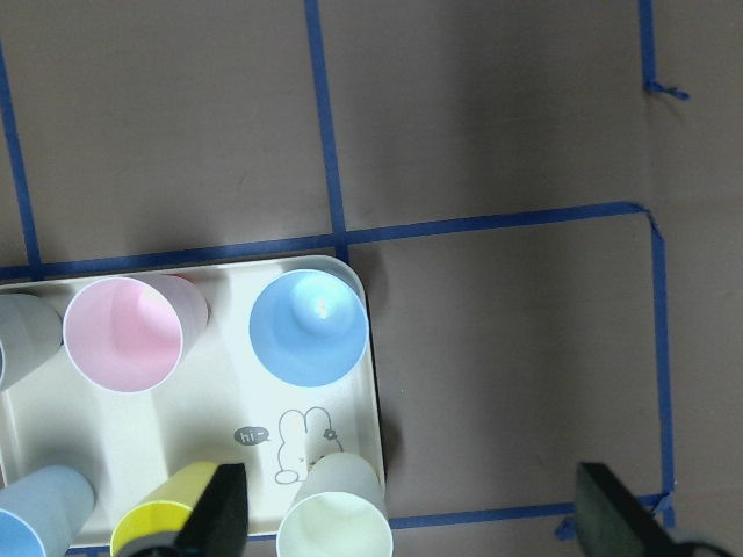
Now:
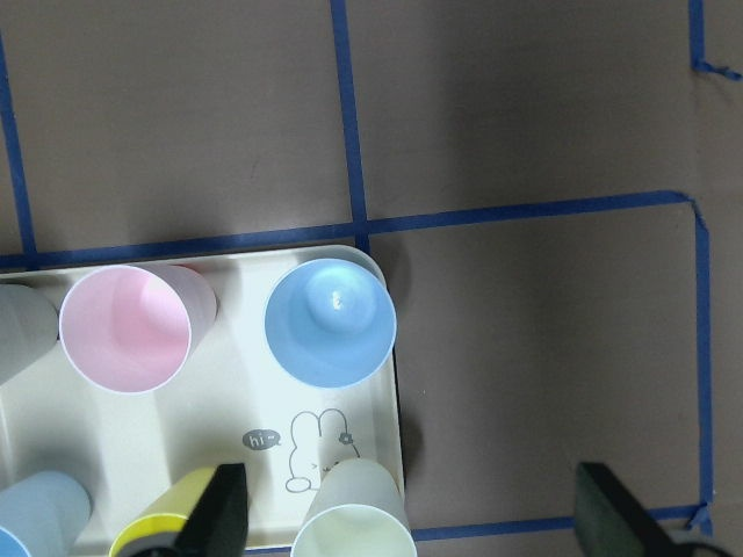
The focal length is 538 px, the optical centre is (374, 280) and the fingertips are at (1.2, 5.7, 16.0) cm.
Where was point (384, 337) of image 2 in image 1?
[359, 341]
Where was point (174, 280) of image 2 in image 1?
[167, 289]
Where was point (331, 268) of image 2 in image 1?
[312, 277]
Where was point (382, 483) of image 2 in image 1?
[364, 475]
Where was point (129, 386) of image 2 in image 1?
[128, 387]
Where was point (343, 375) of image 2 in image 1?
[323, 375]
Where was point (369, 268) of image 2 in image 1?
[347, 277]
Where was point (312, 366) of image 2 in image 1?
[295, 367]
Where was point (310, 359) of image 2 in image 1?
[293, 360]
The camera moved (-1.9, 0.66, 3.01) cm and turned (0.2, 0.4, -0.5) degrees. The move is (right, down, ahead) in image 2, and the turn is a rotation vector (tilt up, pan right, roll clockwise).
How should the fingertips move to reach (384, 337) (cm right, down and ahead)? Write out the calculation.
Match in image 1: (359, 341)
Lens distortion: small
With the camera's turn undone = (359, 341) rotated by (-0.2, -0.4, 0.5) degrees = (355, 343)
Shift in x = 355 - 384 = -29 px
Pixels from centre = 355 - 374 = -19 px
Depth = (focal length * move right - pixels from centre * move ahead) / shift = (538 * (-1.9) - (-19) * 3.01) / (-29) = (-1022.2 - (-57.19)) / (-29) = -965.01 / (-29) = 33.3 cm
Right of the camera = (x - centre x) * depth / focal length = (384 - 374) * 33.3 / 538 = 0.6 cm
Down from the camera = (y - centre y) * depth / focal length = (337 - 280) * 33.3 / 538 = 3.5 cm
From the fingertips = (right, down, depth) - fingertips = (0.6, 3.5, 33.3) - (1.2, 5.7, 16.0) = (-0.6, -2.2, 17.3) cm
Between the fingers? no
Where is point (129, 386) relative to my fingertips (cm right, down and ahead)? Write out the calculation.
Match in image 1: (128, 387)
Lens distortion: small
With the camera's turn undone = (128, 387) rotated by (-0.2, -0.4, 0.5) degrees = (122, 387)
Shift in x = 122 - 129 = -7 px, too small to triangulate
Depth by eye: about 31.8 cm
Right of the camera = (x - centre x) * depth / focal length = (129 - 374) * 31.8 / 538 = -14.5 cm
Down from the camera = (y - centre y) * depth / focal length = (386 - 280) * 31.8 / 538 = 6.3 cm
From the fingertips = (right, down, depth) - fingertips = (-14.5, 6.3, 31.8) - (1.2, 5.7, 16.0) = (-15.7, 0.6, 15.8) cm
Between the fingers? no
